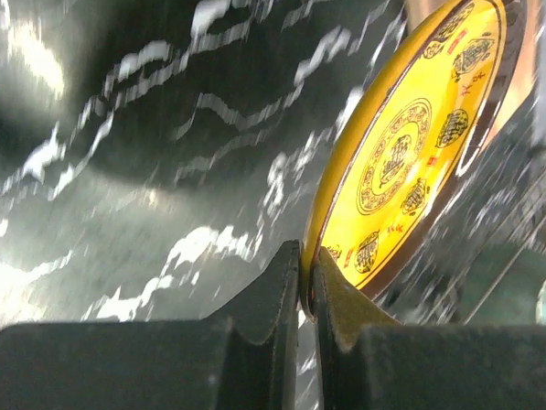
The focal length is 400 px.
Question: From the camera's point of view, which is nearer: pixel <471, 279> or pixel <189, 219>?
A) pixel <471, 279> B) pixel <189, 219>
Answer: B)

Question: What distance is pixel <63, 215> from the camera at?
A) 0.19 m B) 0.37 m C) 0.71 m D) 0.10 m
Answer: A)

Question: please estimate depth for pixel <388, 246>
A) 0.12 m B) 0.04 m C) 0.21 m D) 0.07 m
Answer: C)

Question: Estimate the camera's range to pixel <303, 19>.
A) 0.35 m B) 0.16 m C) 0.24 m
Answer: C)

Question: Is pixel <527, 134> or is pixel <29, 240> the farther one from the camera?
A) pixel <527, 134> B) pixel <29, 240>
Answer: A)

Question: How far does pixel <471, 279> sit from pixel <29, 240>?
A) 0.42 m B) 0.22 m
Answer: A)

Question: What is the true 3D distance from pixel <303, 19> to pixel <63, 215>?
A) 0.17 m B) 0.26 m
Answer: A)

